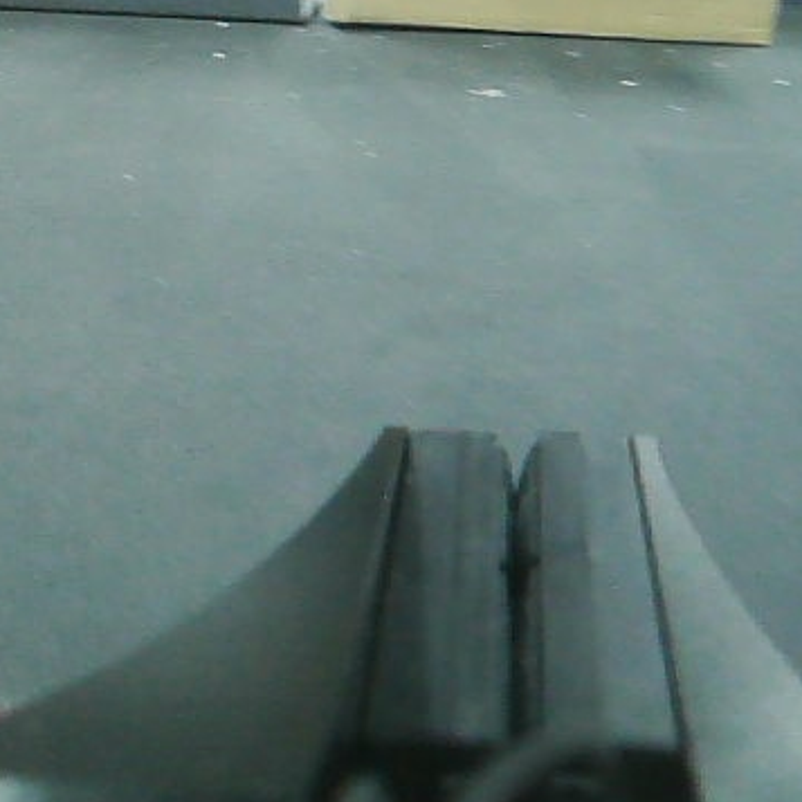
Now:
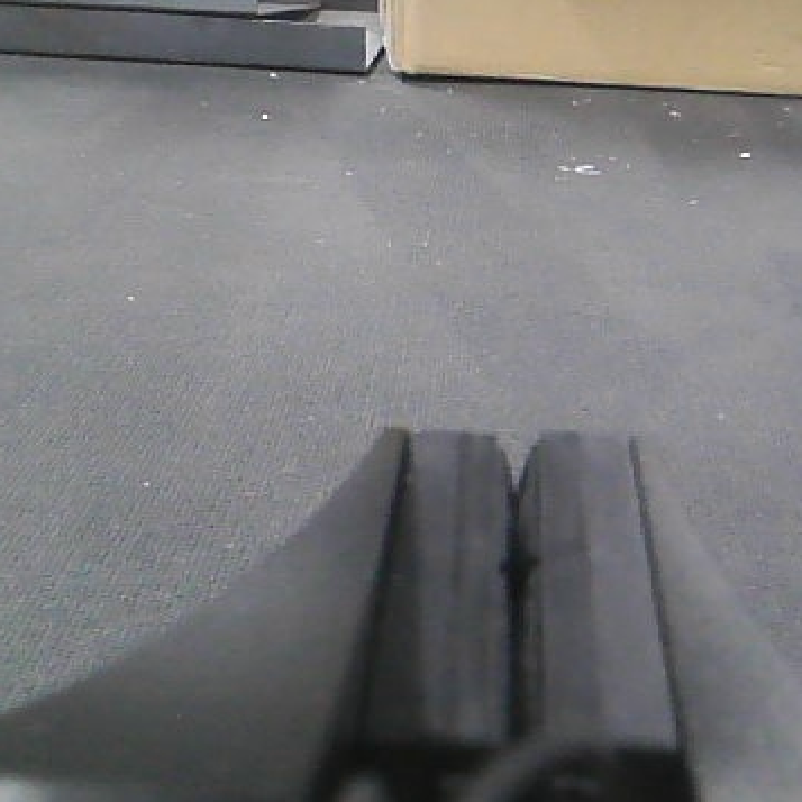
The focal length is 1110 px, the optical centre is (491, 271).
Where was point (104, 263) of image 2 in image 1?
[106, 158]
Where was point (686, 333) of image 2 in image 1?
[571, 201]
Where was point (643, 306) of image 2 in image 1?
[539, 185]
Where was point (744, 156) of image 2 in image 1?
[629, 85]
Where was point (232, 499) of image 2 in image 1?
[236, 292]
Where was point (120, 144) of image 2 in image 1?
[98, 77]
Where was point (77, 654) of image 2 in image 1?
[145, 366]
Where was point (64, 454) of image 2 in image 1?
[106, 269]
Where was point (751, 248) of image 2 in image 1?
[628, 147]
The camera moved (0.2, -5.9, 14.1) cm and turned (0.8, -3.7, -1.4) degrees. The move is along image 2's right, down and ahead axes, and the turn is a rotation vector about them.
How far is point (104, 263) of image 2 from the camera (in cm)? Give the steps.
In image 1: (106, 158)
Lens distortion: small
Corrected for the turn = (106, 158) rotated by (-0.8, 3.7, 1.4) degrees = (188, 167)
Disparity in y = 167 - 263 = -96 px
Pixels from centre = 167 - 271 = -104 px
Depth = (focal length · move down - pixels from centre · move ahead) / disparity = (1110 · (-5.9) - (-104) · 14.1) / (-96) = (-6549 - (-1466.4)) / (-96) = -5082.6 / (-96) = 52.9 cm
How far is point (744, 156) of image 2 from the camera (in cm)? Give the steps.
In image 1: (629, 85)
Lens distortion: small
Corrected for the turn = (629, 85) rotated by (-0.8, 3.7, 1.4) degrees = (706, 103)
Disparity in y = 103 - 156 = -53 px
Pixels from centre = 103 - 271 = -168 px
Depth = (focal length · move down - pixels from centre · move ahead) / disparity = (1110 · (-5.9) - (-168) · 14.1) / (-53) = (-6549 - (-2368.8)) / (-53) = -4180.2 / (-53) = 78.9 cm
